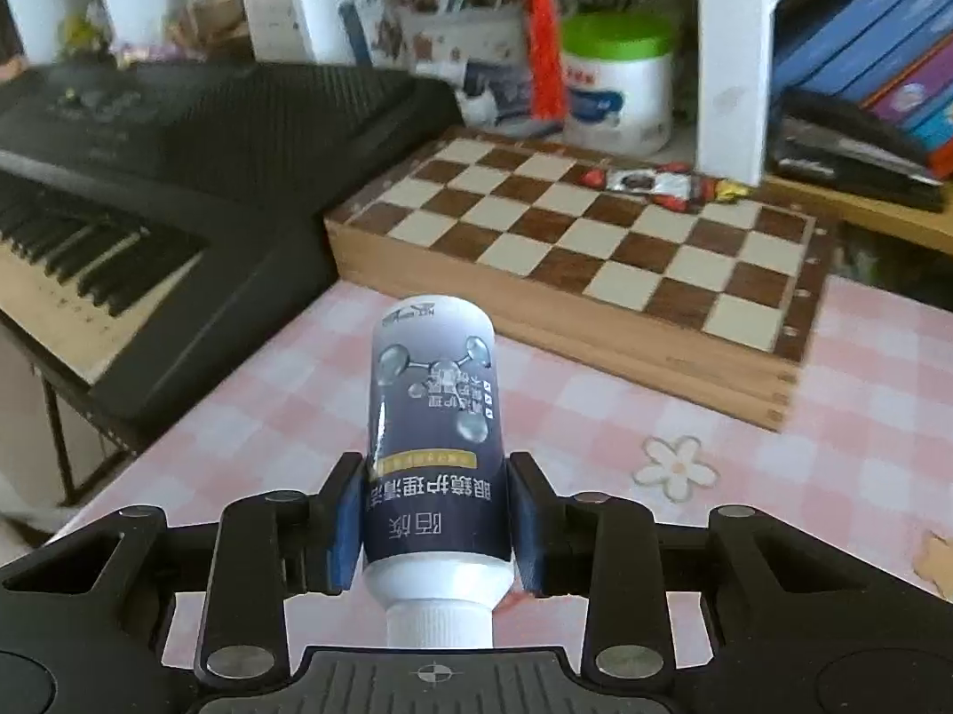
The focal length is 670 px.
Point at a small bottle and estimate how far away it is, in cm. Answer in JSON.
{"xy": [437, 502], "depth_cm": 11.9}
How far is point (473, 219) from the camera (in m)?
0.373
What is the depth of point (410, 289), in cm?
38.8
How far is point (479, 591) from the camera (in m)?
0.113
